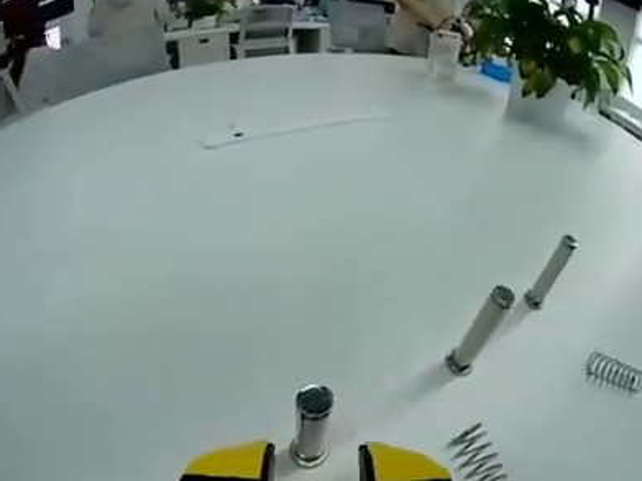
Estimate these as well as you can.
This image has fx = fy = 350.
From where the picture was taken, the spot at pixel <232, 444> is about 13.4 cm away.
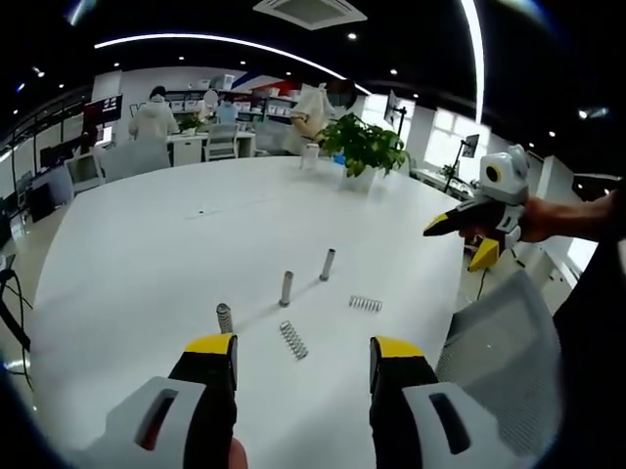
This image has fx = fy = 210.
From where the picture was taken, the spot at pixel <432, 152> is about 430.0 cm away.
